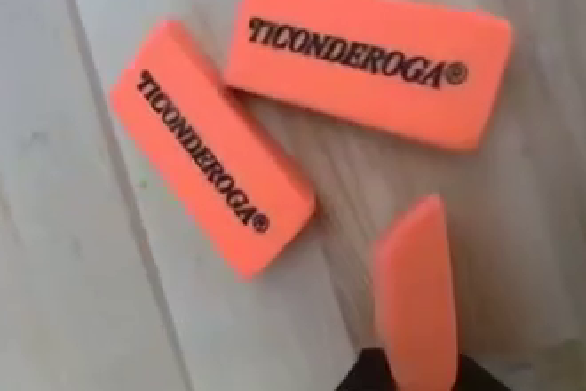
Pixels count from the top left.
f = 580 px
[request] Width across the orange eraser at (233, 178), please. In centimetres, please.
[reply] roughly 2.2 centimetres
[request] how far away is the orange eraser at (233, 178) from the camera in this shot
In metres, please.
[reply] Maybe 0.115 metres.
